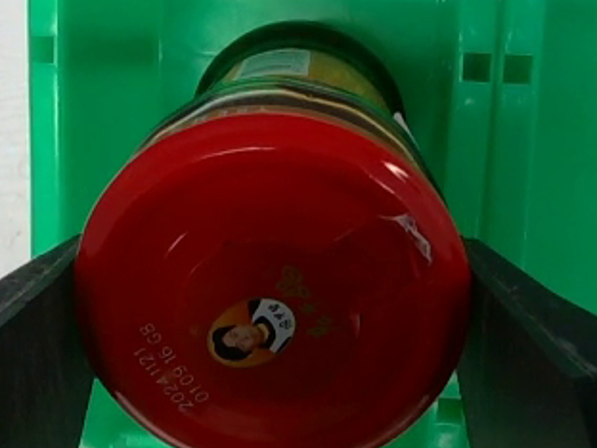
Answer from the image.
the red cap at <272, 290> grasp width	6.4 cm
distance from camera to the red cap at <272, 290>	11.8 cm
